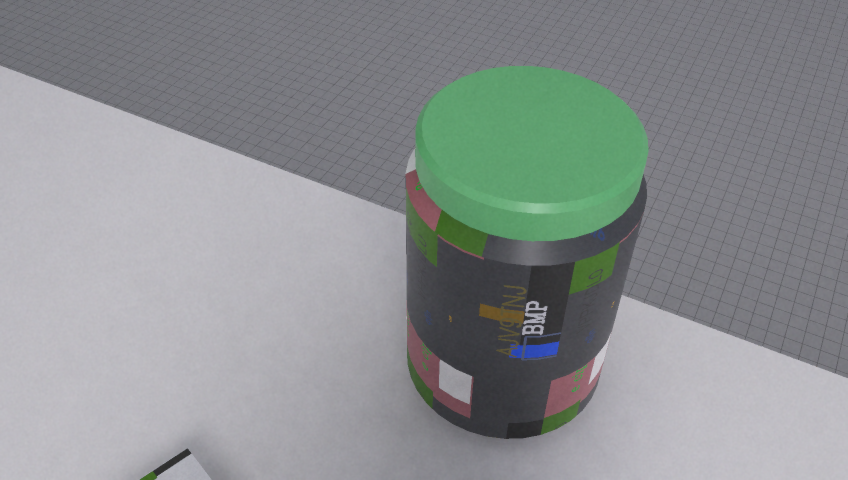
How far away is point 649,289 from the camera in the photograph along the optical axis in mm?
1230

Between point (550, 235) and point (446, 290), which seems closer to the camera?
point (550, 235)

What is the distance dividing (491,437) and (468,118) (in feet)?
0.418

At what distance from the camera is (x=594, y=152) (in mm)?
253

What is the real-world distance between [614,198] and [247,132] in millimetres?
1295

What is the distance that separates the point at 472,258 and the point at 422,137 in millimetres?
40

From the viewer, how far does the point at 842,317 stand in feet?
3.925

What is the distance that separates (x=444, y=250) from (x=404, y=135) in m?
1.229

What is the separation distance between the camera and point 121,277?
0.377 meters

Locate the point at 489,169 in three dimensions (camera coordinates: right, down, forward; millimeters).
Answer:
(19, -20, 247)

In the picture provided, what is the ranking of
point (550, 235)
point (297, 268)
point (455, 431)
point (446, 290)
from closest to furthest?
point (550, 235) → point (446, 290) → point (455, 431) → point (297, 268)

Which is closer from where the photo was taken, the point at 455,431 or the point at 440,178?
the point at 440,178

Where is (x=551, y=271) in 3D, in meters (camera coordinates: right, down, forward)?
(0.037, 0.009, 0.250)

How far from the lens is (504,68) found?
0.283 m

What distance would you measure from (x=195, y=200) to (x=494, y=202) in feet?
0.714

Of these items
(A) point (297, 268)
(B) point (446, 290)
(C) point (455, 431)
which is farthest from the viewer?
(A) point (297, 268)

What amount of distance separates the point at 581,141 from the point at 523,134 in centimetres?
1.8

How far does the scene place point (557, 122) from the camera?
0.262 meters

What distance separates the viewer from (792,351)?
1.154 metres

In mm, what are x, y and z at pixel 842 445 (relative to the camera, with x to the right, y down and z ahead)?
(158, 78, 321)

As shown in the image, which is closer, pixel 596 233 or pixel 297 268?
pixel 596 233

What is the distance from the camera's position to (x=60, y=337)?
35.3 centimetres

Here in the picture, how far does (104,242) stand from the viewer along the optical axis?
392 millimetres
